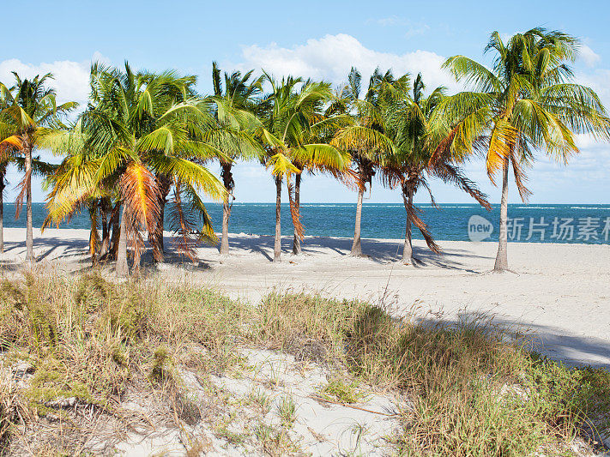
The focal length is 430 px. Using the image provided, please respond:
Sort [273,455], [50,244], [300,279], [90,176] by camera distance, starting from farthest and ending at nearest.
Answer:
[50,244]
[300,279]
[90,176]
[273,455]

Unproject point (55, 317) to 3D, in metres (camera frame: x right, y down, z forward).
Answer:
(-2.69, 0.96, 4.72)

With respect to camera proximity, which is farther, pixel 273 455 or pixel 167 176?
pixel 167 176

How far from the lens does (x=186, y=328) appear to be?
5281 millimetres

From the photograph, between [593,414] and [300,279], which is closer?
[593,414]

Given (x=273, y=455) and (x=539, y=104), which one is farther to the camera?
(x=539, y=104)

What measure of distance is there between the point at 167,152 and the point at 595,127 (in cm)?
1267

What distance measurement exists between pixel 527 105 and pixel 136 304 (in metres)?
12.5

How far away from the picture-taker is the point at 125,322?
477cm

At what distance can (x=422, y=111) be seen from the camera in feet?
56.5

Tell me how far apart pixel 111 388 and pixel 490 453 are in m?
3.39

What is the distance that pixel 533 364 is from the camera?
17.4 feet

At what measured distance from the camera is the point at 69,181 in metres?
10.9

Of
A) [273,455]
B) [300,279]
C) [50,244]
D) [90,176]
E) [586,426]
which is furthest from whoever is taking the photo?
[50,244]

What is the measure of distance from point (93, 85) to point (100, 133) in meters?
1.37

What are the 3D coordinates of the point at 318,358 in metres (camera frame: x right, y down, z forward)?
(0.17, 1.61, 5.30)

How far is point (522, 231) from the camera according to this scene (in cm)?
5122

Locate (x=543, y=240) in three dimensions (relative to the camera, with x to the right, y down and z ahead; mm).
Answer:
(21448, 1082, 38231)

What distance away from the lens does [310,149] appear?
1691cm

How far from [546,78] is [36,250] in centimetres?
2213

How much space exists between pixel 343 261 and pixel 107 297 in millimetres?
14038

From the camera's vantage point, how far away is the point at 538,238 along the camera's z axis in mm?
40279

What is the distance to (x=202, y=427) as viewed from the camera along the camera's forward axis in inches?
153
